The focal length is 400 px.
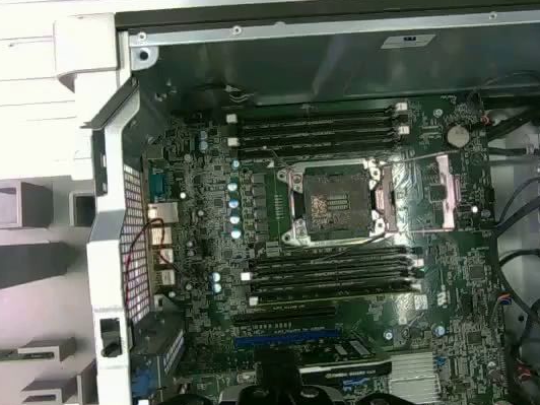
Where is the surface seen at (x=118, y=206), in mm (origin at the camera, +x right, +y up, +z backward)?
(-84, -2, -218)

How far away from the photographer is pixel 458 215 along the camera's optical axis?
0.369m

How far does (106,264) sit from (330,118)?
24.1cm

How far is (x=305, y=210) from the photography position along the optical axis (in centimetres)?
35.9

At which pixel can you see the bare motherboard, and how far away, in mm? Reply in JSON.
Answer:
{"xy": [457, 299], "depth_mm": 365}

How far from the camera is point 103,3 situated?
38.0 cm

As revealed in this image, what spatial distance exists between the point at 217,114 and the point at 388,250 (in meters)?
0.195

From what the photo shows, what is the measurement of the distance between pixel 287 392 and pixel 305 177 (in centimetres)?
25.5

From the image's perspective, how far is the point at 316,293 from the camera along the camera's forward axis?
14.02 inches

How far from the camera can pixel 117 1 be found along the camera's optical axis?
381 millimetres

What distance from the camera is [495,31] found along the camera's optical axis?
0.778 feet

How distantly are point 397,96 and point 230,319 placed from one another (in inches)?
9.89

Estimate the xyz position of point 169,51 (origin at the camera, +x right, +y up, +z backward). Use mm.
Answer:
(-56, 83, -220)

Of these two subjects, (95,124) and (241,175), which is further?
(241,175)

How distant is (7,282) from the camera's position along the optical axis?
0.863 feet

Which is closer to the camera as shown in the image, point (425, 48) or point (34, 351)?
point (425, 48)

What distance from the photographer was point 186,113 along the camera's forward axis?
35.9 centimetres

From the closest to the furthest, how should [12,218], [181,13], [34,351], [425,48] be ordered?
[181,13], [425,48], [34,351], [12,218]
